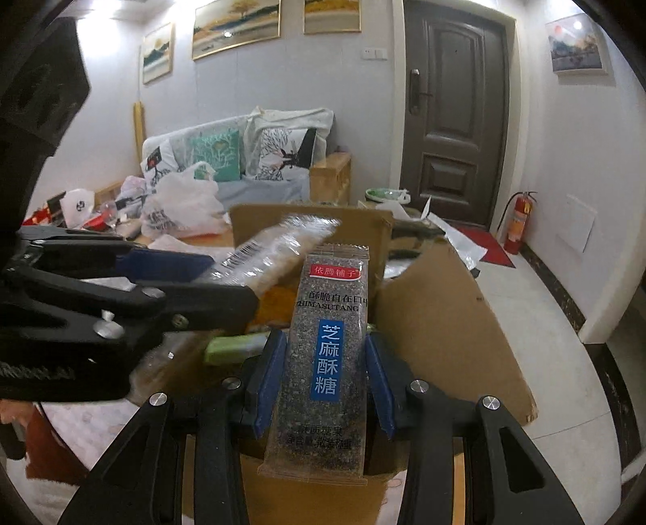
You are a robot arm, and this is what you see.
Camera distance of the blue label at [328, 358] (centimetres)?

12.0 centimetres

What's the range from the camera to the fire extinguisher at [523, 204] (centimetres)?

130.1 centimetres

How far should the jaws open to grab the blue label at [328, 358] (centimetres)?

1.4 centimetres

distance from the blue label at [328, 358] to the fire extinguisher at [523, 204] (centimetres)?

195.2 centimetres

